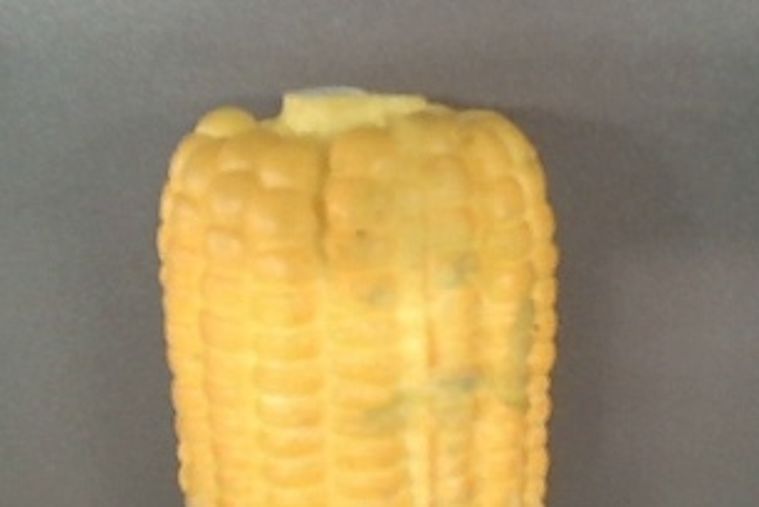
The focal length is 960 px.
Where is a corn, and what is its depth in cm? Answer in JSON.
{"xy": [362, 243], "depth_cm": 11.2}
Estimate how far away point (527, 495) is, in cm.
13.1
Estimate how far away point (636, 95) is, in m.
0.142
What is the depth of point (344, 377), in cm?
11.5
